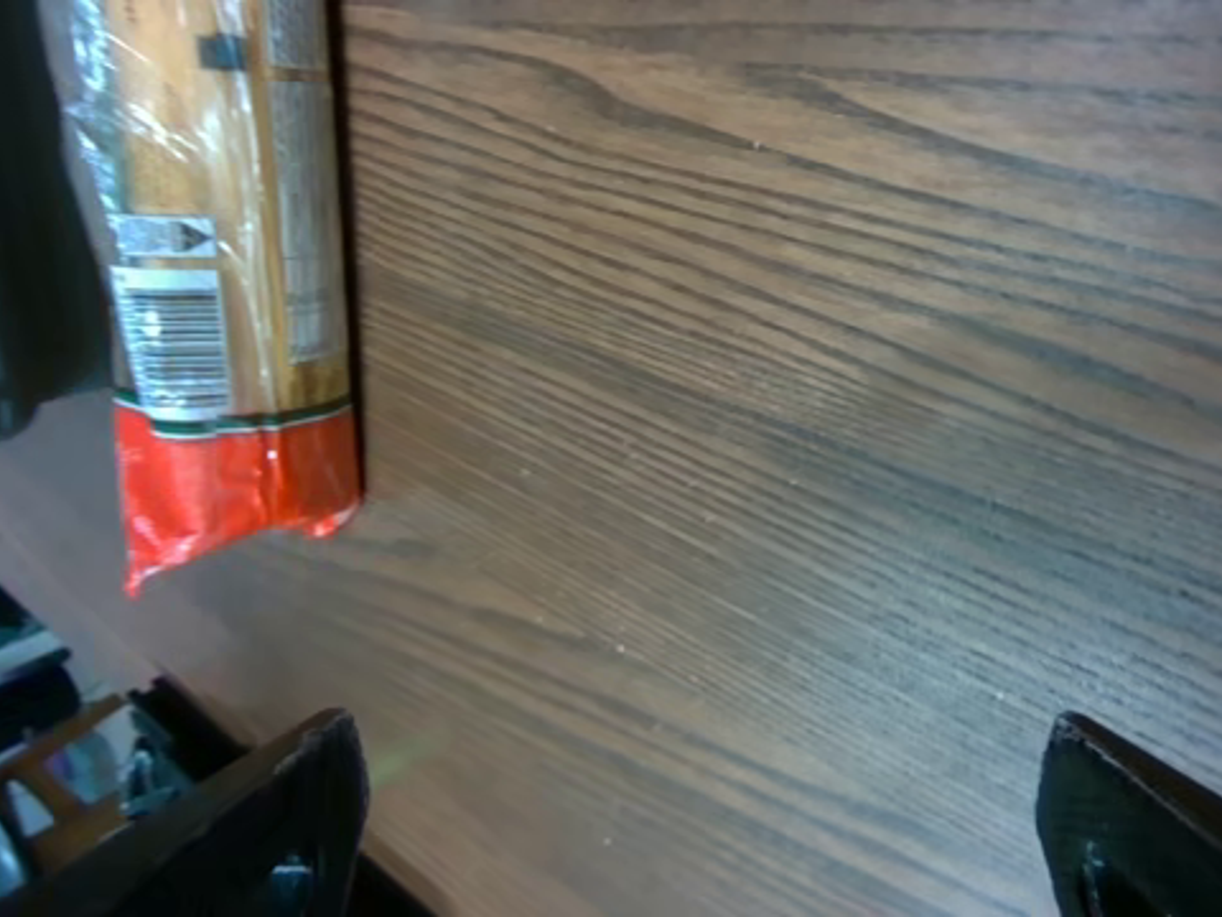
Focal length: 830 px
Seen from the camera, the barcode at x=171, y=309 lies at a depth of 9.1 in.
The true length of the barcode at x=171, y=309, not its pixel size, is 1.7 in.
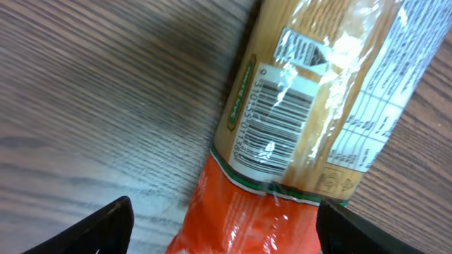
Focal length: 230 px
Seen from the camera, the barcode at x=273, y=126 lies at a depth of 3.9 in.
